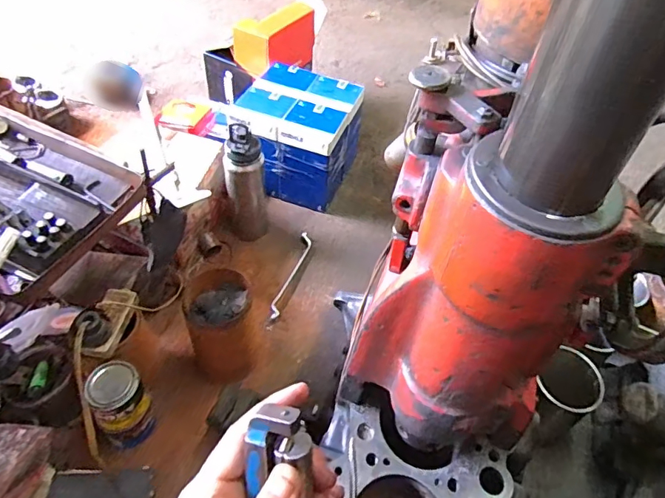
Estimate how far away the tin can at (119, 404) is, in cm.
72.0
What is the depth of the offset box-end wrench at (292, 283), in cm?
99.7
